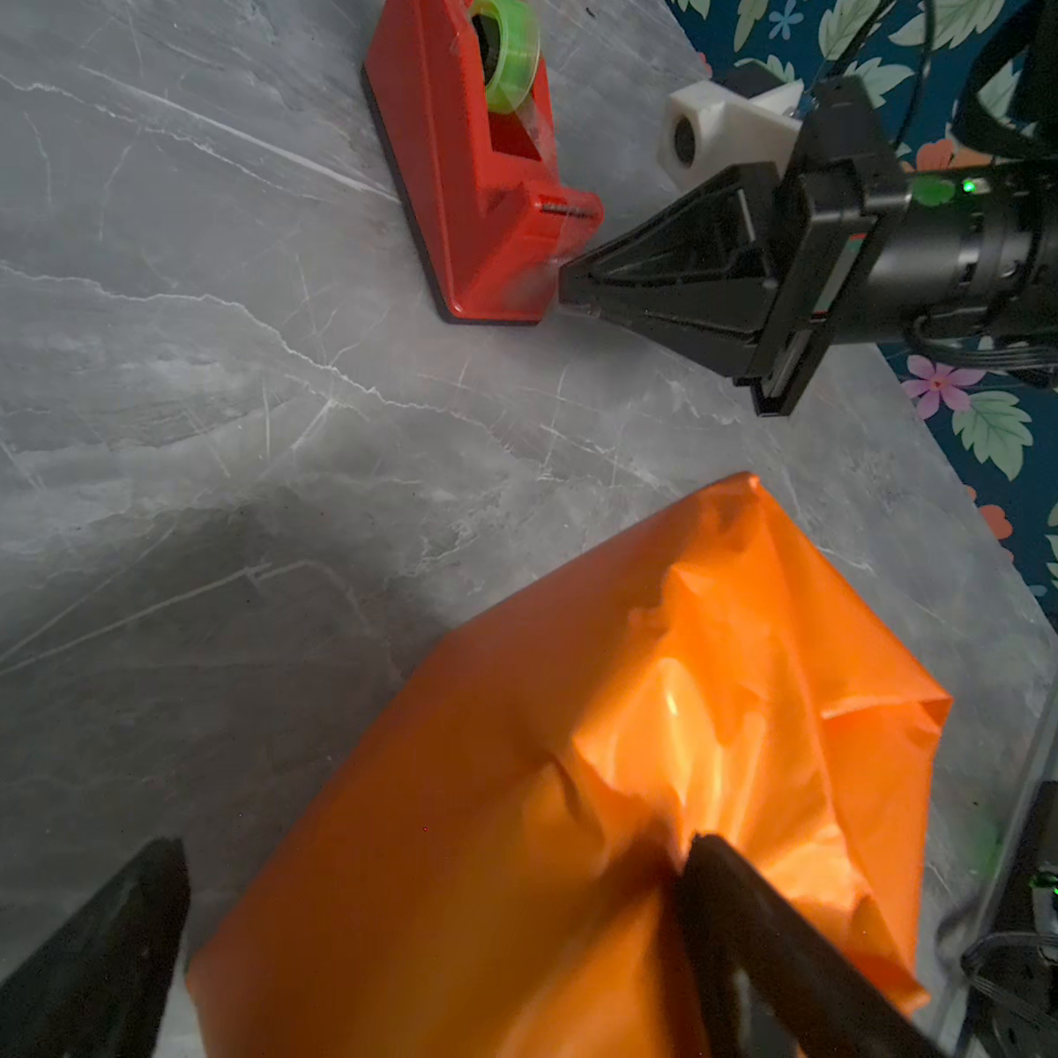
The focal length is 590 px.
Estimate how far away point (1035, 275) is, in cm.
20.2
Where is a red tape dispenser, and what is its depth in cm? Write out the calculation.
Position in the image: (451, 71)
Endpoints: (397, 184), (553, 129)
Size in the image = sqrt((553 - 397)^2 + (184 - 129)^2) = 165 px
True size: about 7.5 cm
Distance = focal length * true size / size in the image = 590 * 7.5 / 165 = 26.8 cm
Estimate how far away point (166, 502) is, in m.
0.196
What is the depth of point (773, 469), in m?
0.382
